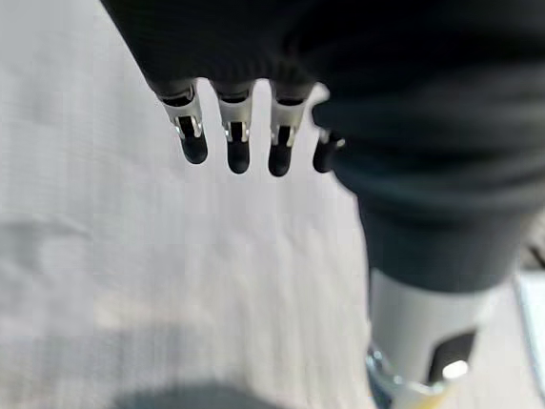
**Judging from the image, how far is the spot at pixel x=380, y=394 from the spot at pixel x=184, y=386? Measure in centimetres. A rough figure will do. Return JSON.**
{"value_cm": 51}

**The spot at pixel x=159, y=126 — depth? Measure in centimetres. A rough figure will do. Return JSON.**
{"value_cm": 63}

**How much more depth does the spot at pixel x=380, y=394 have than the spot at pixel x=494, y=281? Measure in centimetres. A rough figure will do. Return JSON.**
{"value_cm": 6}

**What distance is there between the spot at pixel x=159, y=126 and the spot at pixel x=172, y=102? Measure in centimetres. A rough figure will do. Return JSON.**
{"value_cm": 53}

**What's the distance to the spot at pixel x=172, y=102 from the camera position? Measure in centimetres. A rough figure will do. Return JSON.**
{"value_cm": 15}

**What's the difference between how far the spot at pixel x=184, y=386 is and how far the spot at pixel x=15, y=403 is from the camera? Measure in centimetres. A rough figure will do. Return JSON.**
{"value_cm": 13}

